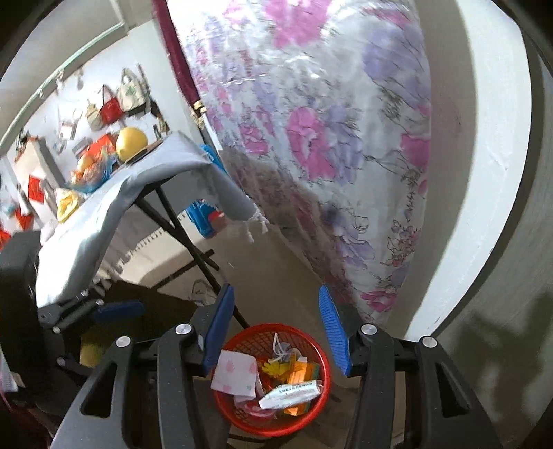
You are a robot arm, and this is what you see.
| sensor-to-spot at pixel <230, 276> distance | 1.073 m. |
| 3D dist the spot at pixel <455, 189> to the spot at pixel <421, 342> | 0.184 m. |
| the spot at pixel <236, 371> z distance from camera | 0.317 m. |
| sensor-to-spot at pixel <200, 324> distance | 0.081 m. |
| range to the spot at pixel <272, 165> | 0.456 m. |
